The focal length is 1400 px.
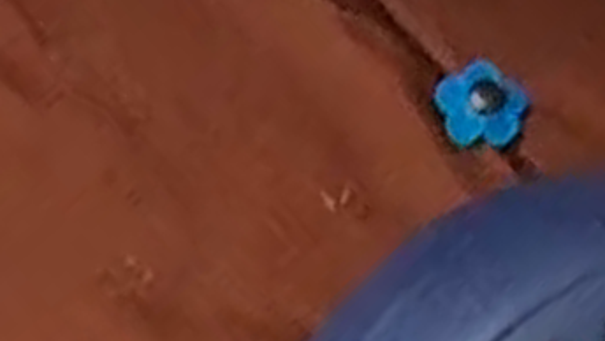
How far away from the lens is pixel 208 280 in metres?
0.406

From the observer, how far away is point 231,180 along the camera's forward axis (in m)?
0.415

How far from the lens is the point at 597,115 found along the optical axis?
16.50 inches

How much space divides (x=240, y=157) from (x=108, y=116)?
0.042 meters

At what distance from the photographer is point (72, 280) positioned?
0.411 meters

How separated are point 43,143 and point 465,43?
131 mm

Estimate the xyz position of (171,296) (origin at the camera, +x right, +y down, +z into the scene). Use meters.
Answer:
(-0.038, 0.036, 0.403)

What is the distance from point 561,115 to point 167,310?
5.04 inches

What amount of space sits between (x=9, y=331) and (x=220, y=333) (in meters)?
0.063

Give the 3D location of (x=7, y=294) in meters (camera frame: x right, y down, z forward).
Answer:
(-0.087, 0.037, 0.411)

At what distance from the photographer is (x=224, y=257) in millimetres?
409

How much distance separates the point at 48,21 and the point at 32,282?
0.083m

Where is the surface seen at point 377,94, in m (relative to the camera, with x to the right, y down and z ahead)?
(0.022, -0.023, 0.421)

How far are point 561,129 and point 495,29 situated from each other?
36mm

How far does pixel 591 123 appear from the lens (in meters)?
0.419

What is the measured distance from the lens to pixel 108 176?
0.418 m

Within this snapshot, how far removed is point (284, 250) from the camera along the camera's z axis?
1.343ft

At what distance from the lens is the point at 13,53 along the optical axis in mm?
431
